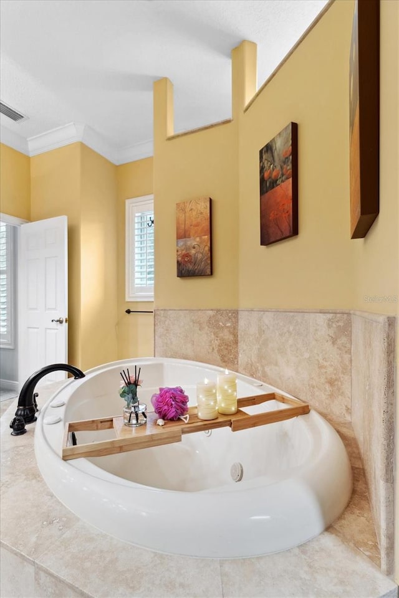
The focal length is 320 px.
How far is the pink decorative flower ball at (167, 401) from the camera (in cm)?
101.6
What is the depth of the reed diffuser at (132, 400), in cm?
106.2
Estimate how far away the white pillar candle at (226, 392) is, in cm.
109.1
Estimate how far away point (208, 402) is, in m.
1.02
